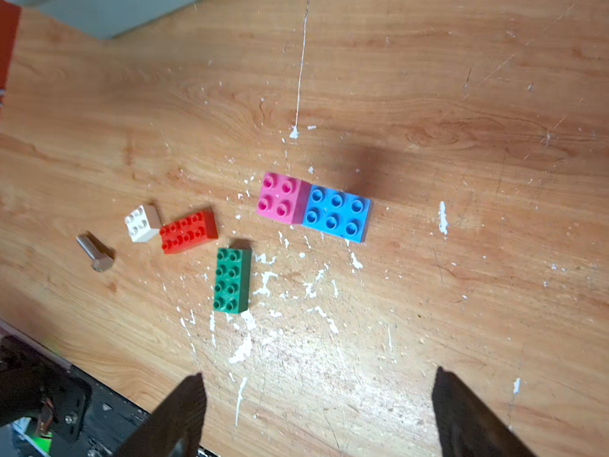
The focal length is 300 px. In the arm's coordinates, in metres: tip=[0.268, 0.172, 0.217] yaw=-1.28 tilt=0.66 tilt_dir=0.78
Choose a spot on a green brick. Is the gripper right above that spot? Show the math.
Green brick: at (233, 260)
Going straight down, the gripper lands at: (395, 298)
Error right in the picture: about -0.163 m
Error up in the picture: about 0.031 m
Picture right, in the arm's axes = (cos(yaw), sin(yaw)) = (cos(-1.28), sin(-1.28)) = (0.287, -0.958)
Picture up, in the arm's axes = (-sin(yaw), cos(yaw)) = (0.958, 0.287)
Move = error right * picture right + error up * picture up = -0.163 * (0.287, -0.958) + 0.031 * (0.958, 0.287) = (-0.017, 0.165) m
Goal = tip + move = (0.268, 0.172) + (-0.017, 0.165) = (0.251, 0.337) m
Length of the move = sqrt((-0.017)^2 + 0.165^2) = 0.166 m
Lined up (within 0.02 m)? 0.166 >= 0.02, so no
